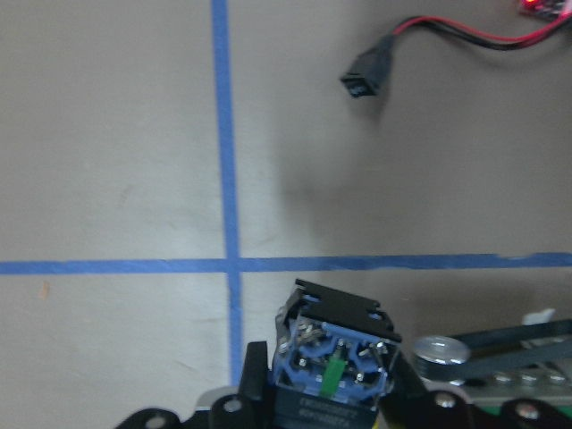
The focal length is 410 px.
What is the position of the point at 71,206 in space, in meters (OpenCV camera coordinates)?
(-0.146, -0.006, 0.279)

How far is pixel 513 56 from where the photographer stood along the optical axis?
9.78 inches

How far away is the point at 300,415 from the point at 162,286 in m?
0.201

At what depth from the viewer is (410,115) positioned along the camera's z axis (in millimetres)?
258

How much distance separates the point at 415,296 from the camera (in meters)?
0.282

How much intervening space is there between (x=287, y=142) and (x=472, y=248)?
140mm

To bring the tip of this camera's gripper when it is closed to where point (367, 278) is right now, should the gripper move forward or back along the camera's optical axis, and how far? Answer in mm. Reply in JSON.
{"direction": "forward", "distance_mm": 120}

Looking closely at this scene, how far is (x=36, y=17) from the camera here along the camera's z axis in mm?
256

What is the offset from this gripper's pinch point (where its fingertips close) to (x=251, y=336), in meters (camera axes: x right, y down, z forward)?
(-0.038, 0.027, 0.132)

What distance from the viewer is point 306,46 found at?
252 mm

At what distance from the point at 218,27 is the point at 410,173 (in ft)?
0.492

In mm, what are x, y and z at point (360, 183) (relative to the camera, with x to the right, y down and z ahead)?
(47, -21, 268)

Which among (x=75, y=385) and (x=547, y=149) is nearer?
(x=547, y=149)

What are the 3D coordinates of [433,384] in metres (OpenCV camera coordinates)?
(0.075, 0.088, 0.215)

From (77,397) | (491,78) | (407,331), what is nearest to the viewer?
(491,78)

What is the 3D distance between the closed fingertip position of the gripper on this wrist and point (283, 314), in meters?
0.026

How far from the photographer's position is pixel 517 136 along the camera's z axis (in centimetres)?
25.8

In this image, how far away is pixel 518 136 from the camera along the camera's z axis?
10.15 inches

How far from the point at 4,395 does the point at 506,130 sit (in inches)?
15.77

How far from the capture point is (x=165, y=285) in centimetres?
28.8

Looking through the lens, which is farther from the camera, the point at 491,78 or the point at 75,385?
the point at 75,385

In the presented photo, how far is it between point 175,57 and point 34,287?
18.8 centimetres

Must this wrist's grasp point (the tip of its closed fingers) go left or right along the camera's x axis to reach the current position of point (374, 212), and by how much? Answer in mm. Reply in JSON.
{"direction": "right", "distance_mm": 44}

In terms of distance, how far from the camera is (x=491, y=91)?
0.253 metres

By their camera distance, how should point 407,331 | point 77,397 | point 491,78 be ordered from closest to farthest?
point 491,78 → point 407,331 → point 77,397

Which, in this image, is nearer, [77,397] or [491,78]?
[491,78]

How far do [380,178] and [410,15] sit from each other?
0.098 metres
